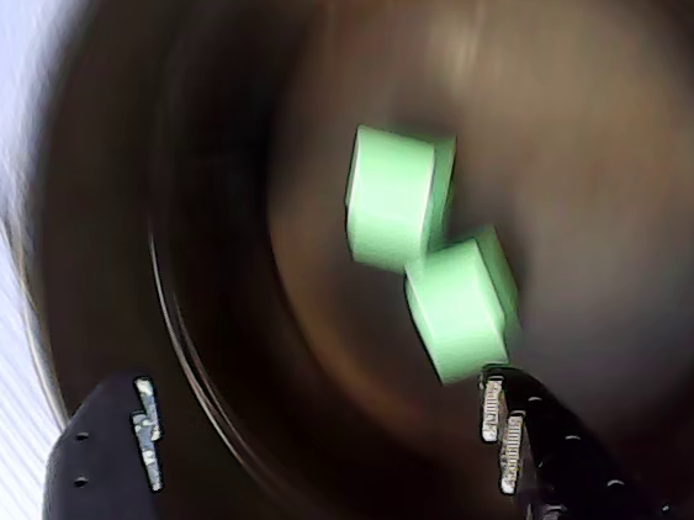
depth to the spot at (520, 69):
19.3 cm
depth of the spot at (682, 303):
18.2 cm
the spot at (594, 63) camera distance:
18.2 cm
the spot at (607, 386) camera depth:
18.7 cm
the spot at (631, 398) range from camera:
18.3 cm
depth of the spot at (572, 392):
19.1 cm
